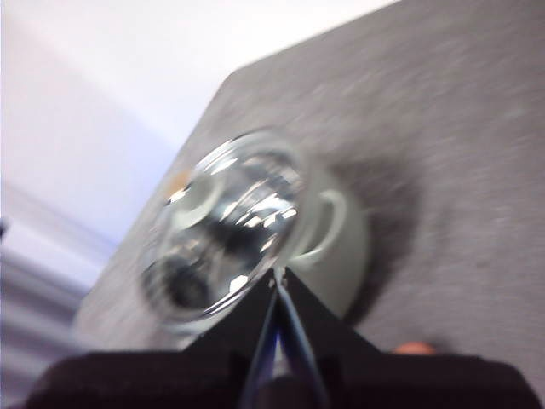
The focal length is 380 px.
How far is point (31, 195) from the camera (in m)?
1.144
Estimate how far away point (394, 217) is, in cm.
43.8
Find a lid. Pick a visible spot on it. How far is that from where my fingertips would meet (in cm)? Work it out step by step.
Where the fingertips would meet: at (278, 277), depth ≈ 13.4 cm
Lid: at (220, 232), depth ≈ 51.5 cm
Ahead = object depth - fingertip depth = 51.5 - 13.4 = 38.1 cm
Right of the fingertips ≈ -7.9 cm
Down from the fingertips ≈ 1.3 cm
Straight-line distance = sqrt(ahead^2 + right^2 + down^2) = sqrt(38.1^2 + (-7.9)^2 + 1.3^2) = 38.9 cm
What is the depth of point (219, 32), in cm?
99.4
